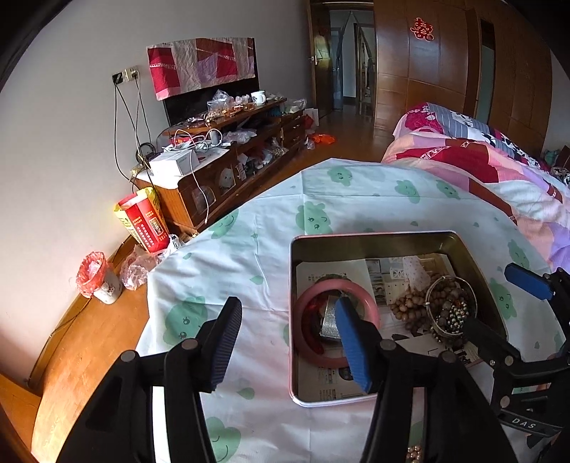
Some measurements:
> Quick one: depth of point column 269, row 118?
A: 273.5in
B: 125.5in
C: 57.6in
C
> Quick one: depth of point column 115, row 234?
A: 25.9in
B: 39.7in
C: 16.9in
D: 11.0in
B
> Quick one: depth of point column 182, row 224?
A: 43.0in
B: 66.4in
A
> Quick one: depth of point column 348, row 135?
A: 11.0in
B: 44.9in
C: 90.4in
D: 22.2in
C
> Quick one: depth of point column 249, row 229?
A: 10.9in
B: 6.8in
A
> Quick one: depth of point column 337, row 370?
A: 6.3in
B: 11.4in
A
